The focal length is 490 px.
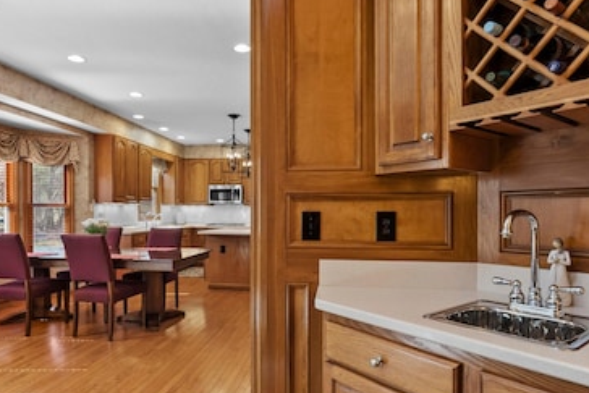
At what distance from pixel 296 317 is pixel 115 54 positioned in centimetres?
363

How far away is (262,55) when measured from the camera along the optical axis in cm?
202

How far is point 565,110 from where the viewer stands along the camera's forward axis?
141 centimetres

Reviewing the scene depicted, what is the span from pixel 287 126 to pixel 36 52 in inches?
143

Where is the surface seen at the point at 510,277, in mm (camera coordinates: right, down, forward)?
(785, 297, 1819)

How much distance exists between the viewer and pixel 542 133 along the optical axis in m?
1.77

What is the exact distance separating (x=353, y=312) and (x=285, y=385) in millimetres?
618

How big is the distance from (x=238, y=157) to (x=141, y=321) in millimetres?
5177

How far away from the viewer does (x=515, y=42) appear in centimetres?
149

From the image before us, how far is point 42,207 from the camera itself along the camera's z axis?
649 cm

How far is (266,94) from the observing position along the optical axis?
2.01 m

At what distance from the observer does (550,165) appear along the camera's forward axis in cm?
175

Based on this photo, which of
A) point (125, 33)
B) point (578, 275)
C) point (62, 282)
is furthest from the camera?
point (62, 282)

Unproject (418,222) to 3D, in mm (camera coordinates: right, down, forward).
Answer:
(481, 104, 1944)

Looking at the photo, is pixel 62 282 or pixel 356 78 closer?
pixel 356 78

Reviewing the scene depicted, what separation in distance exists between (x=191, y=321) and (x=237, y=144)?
205 inches

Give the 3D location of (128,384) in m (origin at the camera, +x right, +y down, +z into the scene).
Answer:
(-1.13, 1.27, 3.24)

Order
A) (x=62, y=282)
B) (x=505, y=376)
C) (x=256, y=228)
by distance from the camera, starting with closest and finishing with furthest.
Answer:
(x=505, y=376) → (x=256, y=228) → (x=62, y=282)

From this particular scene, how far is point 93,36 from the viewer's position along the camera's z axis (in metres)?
4.14

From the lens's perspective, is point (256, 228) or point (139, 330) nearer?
point (256, 228)

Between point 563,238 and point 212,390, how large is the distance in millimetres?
2359

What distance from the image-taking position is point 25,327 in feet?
15.4
